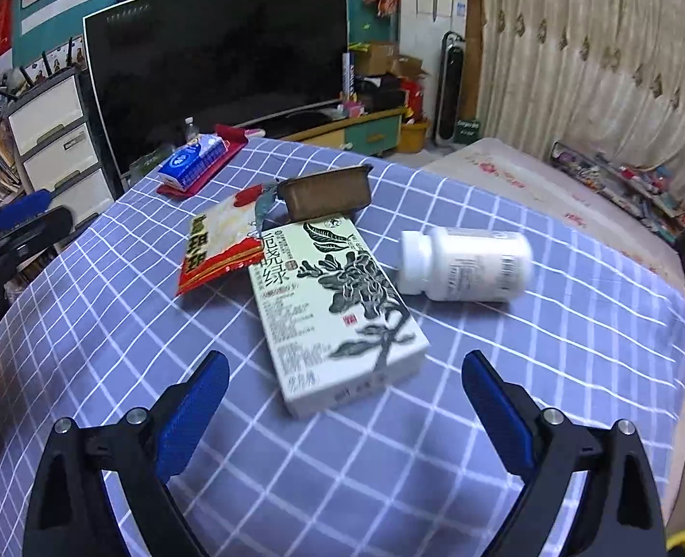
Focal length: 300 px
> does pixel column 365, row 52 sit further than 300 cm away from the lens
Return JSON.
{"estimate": false}
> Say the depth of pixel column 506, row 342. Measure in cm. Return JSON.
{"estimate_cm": 16.6}
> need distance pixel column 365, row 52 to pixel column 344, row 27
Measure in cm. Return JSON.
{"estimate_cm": 21.3}
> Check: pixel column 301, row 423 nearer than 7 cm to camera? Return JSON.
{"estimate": false}
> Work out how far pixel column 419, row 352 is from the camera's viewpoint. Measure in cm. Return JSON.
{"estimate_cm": 13.9}
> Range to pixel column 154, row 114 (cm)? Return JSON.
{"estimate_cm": 101.7}
